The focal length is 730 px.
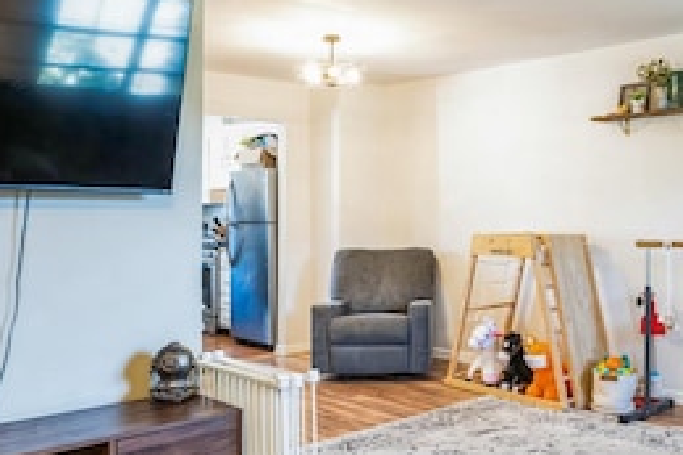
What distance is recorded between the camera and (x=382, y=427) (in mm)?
4197

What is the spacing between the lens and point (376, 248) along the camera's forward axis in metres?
6.29

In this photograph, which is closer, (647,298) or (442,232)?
(647,298)

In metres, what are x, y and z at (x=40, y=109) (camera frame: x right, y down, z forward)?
(-0.89, -0.37, 2.46)

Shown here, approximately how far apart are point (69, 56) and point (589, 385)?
11.6 feet

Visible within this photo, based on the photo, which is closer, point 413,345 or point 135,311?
point 135,311

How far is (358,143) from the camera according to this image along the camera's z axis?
6397mm

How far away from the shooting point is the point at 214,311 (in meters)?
7.69

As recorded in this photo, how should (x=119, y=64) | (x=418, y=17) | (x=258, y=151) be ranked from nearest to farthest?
(x=119, y=64), (x=418, y=17), (x=258, y=151)

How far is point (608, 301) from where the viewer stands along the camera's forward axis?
15.6 feet

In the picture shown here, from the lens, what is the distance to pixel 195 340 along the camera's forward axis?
295 centimetres

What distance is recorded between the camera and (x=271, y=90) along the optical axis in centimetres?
634

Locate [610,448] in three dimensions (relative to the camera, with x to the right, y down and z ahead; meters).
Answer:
(1.41, 1.15, 3.61)

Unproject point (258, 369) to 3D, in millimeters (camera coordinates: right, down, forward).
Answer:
(-246, 465, 2501)

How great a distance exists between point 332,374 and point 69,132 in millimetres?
3429

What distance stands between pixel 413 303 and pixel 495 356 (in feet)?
2.49

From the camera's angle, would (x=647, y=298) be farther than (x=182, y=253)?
Yes

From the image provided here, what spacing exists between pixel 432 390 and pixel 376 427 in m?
0.93

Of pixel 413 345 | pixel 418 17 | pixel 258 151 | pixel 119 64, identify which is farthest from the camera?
pixel 258 151

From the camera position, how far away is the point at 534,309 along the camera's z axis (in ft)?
17.0

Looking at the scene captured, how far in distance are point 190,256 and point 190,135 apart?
1.50 ft

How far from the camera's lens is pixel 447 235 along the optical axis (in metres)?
5.94

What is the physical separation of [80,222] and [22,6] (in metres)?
0.72
